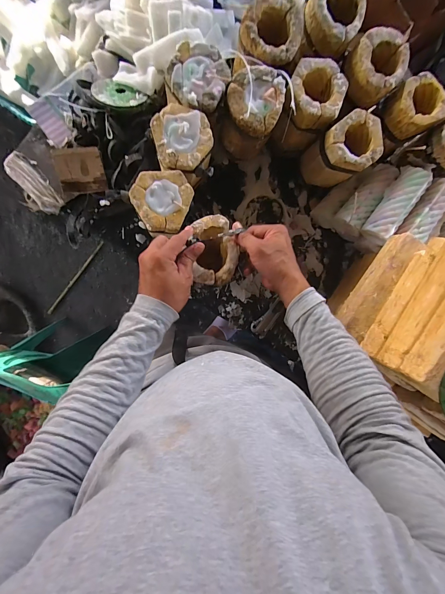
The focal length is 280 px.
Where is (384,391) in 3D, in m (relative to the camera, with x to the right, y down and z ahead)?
(0.197, 0.115, 0.345)

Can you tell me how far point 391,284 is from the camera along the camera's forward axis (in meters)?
0.46

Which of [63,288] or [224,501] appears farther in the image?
[63,288]

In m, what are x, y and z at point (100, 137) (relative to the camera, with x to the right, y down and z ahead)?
(-0.217, -0.283, 0.505)

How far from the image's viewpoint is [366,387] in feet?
1.14

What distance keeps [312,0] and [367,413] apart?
0.60 m

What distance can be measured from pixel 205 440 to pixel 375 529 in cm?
13.2

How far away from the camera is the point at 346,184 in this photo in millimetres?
565

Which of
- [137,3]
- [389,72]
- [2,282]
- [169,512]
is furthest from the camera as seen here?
[2,282]

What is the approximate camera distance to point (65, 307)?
1.22m

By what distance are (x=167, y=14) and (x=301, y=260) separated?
0.49 m

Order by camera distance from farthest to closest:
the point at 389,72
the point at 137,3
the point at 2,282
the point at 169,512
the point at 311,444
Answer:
the point at 2,282 > the point at 137,3 > the point at 389,72 > the point at 311,444 > the point at 169,512

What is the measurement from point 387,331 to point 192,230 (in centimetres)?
33.0

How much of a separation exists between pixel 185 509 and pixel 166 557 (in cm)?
3.0

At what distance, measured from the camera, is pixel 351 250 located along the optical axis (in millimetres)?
621

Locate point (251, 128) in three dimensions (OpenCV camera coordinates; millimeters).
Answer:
(45, -261, 440)

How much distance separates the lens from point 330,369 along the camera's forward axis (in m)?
0.38

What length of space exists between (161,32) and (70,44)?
0.19 metres

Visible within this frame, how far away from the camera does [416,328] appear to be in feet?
1.25

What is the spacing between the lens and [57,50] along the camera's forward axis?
0.53m

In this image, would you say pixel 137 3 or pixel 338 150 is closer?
pixel 338 150

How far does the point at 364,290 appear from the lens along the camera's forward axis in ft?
1.56

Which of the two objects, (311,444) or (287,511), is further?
(311,444)
